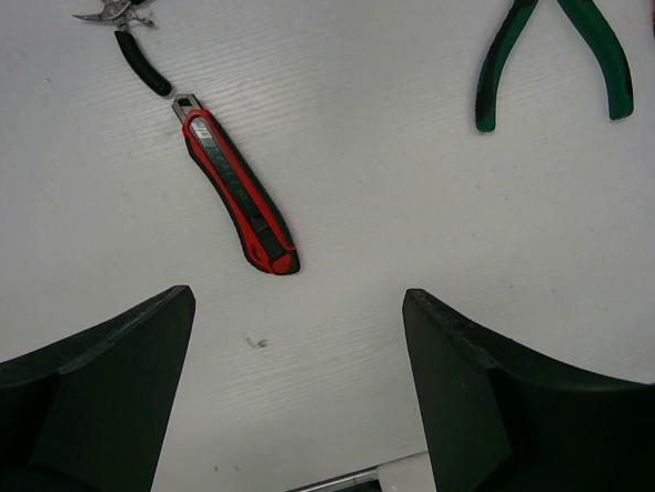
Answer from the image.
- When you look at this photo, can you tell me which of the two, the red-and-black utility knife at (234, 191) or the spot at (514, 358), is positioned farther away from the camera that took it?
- the red-and-black utility knife at (234, 191)
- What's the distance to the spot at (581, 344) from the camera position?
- 36.9 cm
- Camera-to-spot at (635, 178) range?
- 35.2 cm
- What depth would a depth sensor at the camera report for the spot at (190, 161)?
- 33.8 cm
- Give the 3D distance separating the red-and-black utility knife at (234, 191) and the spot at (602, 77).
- 29.8 cm
